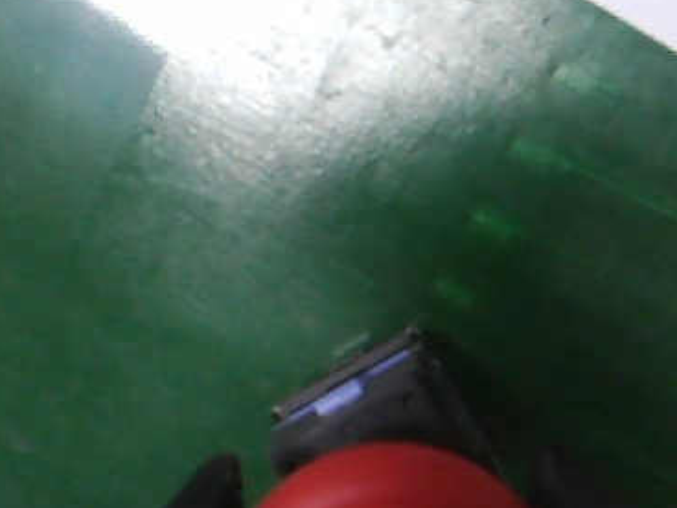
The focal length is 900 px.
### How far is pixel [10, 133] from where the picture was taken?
17.3 cm.

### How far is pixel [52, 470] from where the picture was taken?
17.8 cm.

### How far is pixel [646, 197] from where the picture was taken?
16.6 cm.

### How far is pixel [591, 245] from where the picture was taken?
16.7 cm.

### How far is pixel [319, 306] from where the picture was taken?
17.2 cm.

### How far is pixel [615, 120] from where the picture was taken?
16.5 cm.

